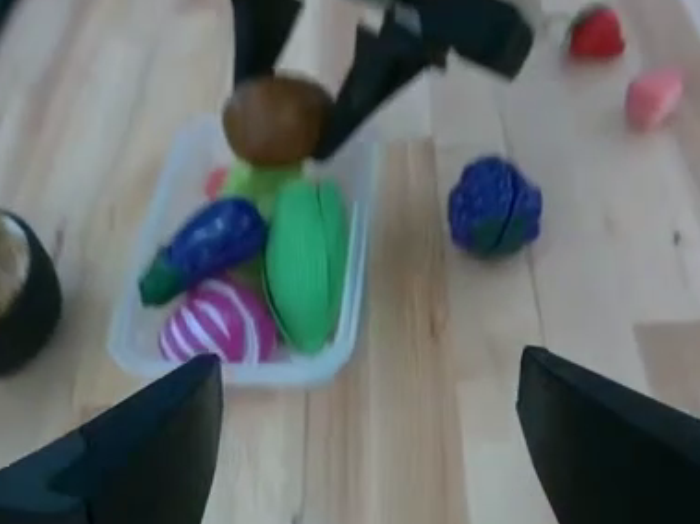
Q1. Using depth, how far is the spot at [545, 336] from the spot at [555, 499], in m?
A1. It comes to 0.226 metres.

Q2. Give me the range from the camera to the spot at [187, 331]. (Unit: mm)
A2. 288 millimetres, roughly.

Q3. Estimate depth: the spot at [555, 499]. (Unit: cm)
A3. It's roughly 9.4 centimetres from the lens.

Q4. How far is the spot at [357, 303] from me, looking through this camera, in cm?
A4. It's about 28.3 centimetres away.

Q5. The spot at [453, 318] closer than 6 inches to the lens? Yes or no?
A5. No

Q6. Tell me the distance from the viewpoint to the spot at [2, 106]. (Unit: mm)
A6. I'd estimate 499 millimetres.

